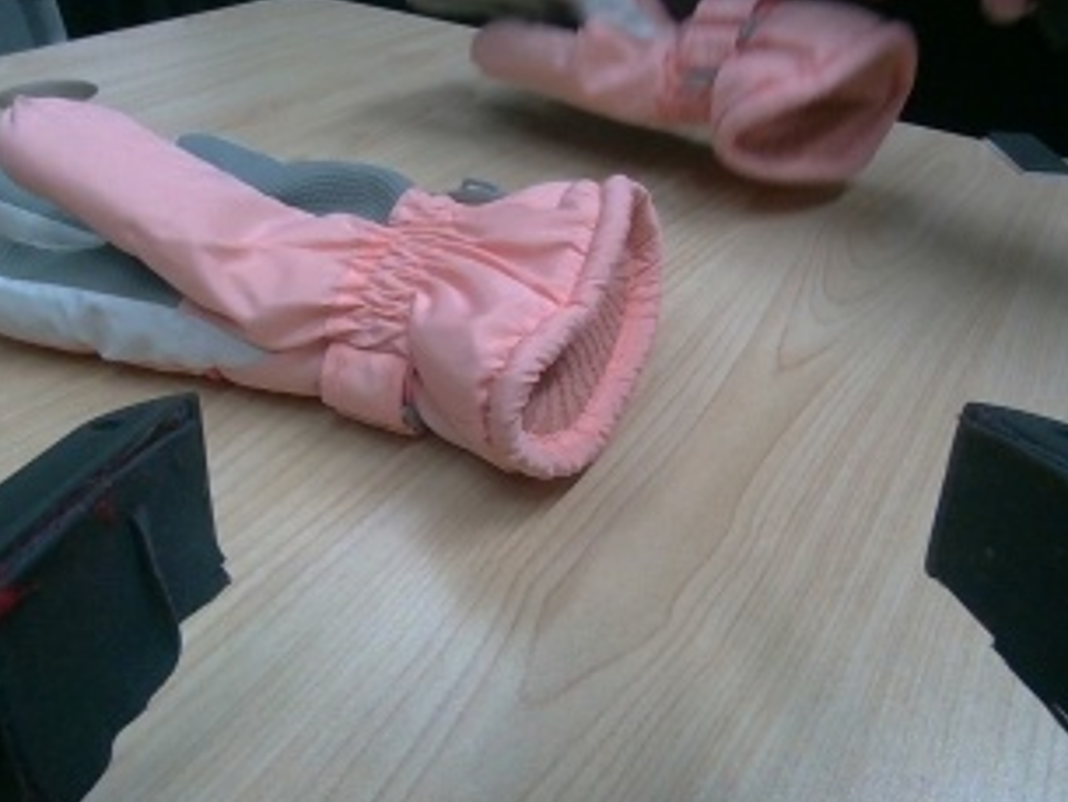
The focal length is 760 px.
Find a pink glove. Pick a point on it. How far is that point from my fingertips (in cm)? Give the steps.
Where the fingertips would meet: at (565, 453), depth ≈ 11.4 cm
Pink glove: at (782, 71), depth ≈ 26.9 cm
Ahead = object depth − fingertip depth = 26.9 − 11.4 = 15.5 cm
Right of the fingertips ≈ 9.0 cm
Down from the fingertips ≈ -12.5 cm
Straight-line distance = √(ahead² + right² + down²) = √(15.5² + 9.0² + (-12.5)²) = 21.9 cm
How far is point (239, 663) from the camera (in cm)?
14.4
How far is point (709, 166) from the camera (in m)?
0.334
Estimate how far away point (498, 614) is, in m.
0.153
